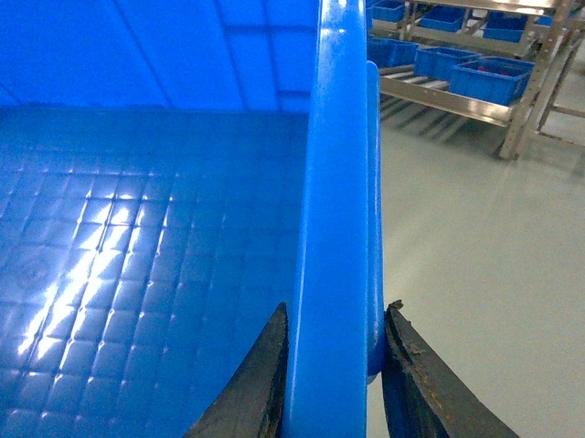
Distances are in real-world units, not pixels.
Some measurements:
The segment joining the spot at (266, 128) and the spot at (334, 197) has a length of 21.4cm.
The range from the camera to the spot at (266, 128) is 28.6cm.
The spot at (48, 282) sits deeper in the scene than the spot at (334, 197), by 16.4cm.
Of the spot at (384, 366) and the spot at (25, 286), the one sitting further away is the spot at (25, 286).
The estimated distance from the spot at (73, 262) to the spot at (25, 286) is 3.4cm.
